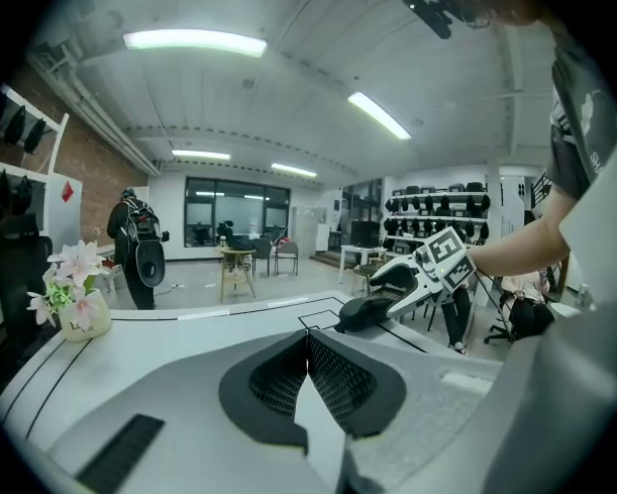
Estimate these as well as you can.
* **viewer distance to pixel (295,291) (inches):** 99.0
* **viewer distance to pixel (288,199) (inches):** 211.2
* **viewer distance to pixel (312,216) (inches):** 212.5
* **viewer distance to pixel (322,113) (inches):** 76.4
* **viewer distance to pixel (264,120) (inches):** 83.8
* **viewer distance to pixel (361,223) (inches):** 105.0
